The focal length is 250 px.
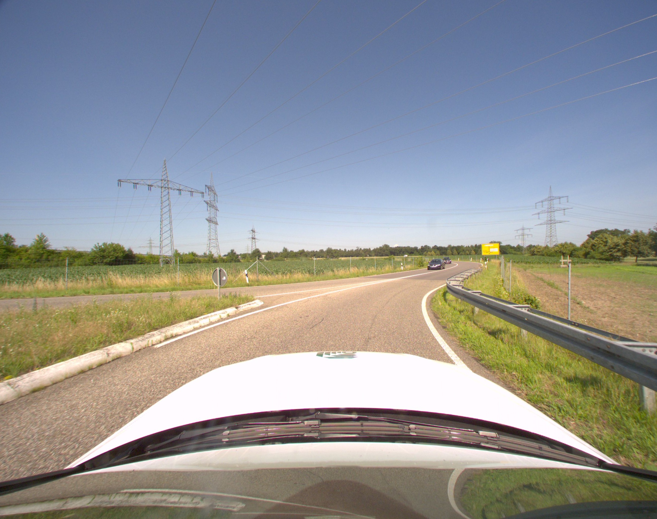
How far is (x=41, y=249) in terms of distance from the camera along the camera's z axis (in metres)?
70.1

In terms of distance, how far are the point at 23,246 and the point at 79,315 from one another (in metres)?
102

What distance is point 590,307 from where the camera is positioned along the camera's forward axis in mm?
11597

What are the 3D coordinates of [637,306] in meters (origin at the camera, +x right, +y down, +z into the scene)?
(14.45, 2.25, 11.68)

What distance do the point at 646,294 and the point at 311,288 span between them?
2063 cm

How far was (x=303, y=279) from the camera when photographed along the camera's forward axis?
19.7m

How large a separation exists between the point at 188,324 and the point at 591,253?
104 m

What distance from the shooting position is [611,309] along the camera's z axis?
435 inches

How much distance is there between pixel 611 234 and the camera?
68.2 meters

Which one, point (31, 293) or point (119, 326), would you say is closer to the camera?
point (119, 326)

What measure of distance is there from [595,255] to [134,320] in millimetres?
97201

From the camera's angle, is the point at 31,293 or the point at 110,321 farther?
the point at 31,293

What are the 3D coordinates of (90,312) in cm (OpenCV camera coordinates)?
(-582, 129, 591)

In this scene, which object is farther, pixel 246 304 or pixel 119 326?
pixel 246 304

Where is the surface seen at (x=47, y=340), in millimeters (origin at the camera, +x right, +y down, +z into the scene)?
(-4612, 1316, 3964)

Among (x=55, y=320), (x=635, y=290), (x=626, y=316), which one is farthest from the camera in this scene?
(x=635, y=290)

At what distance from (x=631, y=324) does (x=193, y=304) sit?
14601 millimetres

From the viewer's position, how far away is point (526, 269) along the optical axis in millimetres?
44083

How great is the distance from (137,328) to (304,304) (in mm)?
4734

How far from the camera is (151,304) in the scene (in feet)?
21.4

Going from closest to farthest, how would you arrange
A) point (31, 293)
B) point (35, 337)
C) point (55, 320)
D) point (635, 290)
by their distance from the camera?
point (35, 337) < point (55, 320) < point (31, 293) < point (635, 290)

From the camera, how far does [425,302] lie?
8892 mm

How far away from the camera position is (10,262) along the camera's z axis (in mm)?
61170
